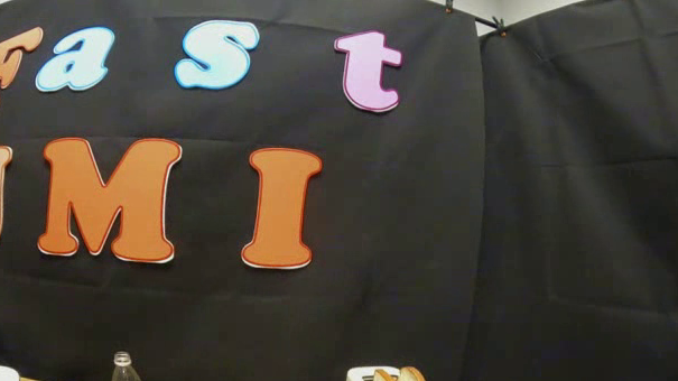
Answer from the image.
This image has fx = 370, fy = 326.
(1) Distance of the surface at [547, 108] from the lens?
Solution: 0.829m
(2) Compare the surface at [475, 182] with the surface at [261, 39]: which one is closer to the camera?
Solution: the surface at [261, 39]
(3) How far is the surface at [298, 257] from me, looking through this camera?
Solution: 0.811m
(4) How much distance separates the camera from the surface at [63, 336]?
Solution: 0.615m
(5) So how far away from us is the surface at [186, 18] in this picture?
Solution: 0.785m
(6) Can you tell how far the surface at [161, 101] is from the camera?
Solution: 0.750m
